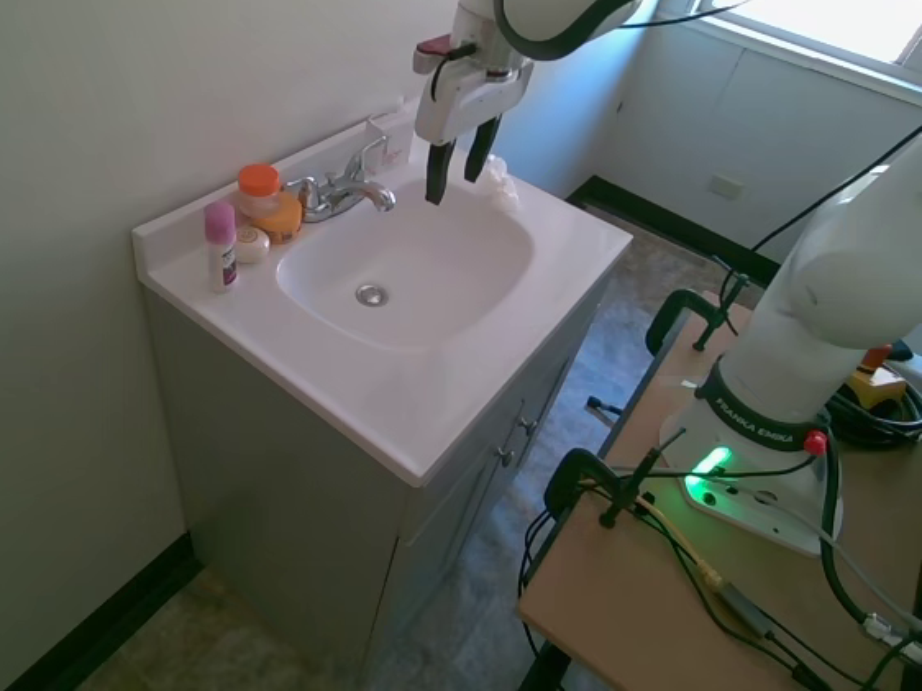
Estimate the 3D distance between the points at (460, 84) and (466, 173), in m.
0.200
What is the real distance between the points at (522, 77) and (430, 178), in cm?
16.8
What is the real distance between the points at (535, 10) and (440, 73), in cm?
13.3
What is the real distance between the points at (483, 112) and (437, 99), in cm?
9.3
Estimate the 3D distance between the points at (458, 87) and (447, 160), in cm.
9.9
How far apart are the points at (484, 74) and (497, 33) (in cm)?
4.8
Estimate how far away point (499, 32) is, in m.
0.666
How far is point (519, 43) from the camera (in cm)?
57.8
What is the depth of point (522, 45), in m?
0.576
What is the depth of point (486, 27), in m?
0.665
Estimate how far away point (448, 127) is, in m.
0.696
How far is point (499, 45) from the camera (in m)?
0.674
